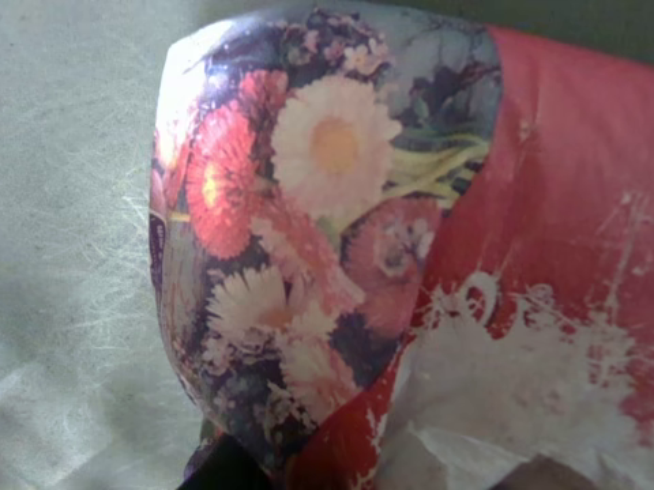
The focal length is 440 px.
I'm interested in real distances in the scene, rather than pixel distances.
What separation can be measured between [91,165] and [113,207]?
1.0cm

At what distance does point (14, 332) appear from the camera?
107mm

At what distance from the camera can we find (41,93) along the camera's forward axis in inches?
3.48

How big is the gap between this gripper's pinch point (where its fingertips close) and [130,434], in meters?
0.062

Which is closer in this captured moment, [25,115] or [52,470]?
[25,115]

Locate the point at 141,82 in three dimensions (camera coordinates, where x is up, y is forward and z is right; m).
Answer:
(0.034, 0.091, -0.039)

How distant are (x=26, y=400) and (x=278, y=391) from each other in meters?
0.086

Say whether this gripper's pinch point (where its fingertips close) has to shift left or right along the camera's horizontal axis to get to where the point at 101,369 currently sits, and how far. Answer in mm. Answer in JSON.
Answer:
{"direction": "left", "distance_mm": 55}

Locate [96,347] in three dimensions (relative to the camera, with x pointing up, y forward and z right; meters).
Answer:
(-0.027, 0.112, -0.060)

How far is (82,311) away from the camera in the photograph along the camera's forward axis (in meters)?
0.108

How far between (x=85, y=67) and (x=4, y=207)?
0.037 metres

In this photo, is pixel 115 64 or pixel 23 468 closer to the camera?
pixel 115 64

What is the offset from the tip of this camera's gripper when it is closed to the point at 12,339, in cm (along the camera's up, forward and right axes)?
(1.0, 1.2, -7.5)

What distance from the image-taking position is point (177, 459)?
0.425ft

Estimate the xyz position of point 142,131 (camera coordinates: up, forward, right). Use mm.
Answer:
(25, 95, -40)

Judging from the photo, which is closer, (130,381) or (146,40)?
(146,40)

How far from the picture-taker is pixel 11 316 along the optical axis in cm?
10.5

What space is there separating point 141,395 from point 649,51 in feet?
0.507

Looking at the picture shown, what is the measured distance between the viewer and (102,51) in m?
0.087

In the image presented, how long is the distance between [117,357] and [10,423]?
0.036 meters

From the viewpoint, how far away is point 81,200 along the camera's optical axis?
9.8 centimetres

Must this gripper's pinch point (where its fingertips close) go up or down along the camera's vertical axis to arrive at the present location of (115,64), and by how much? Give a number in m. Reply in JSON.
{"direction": "up", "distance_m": 0.071}

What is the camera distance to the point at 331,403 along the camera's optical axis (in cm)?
7.0

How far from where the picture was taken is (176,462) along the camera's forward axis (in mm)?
130

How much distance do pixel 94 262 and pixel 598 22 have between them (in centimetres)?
13.0
